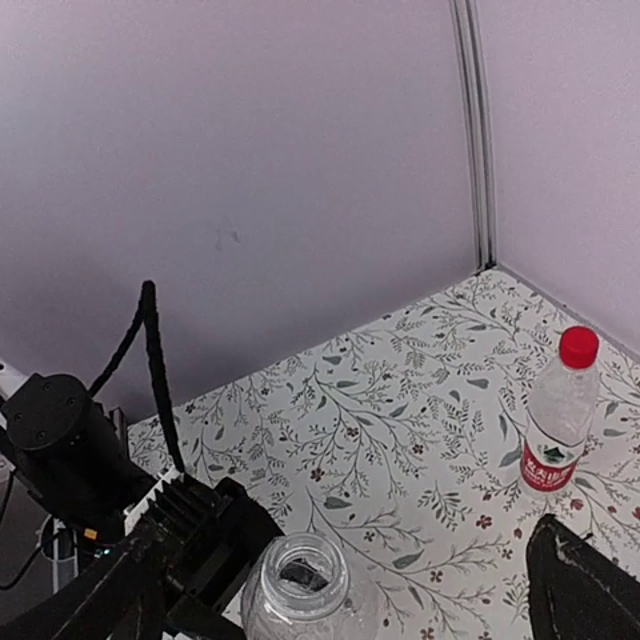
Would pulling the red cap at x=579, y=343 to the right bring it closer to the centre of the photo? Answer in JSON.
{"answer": "no"}
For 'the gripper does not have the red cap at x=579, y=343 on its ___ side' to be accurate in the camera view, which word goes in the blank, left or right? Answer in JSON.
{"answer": "left"}
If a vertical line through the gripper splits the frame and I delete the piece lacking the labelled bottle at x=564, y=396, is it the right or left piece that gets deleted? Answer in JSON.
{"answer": "left"}
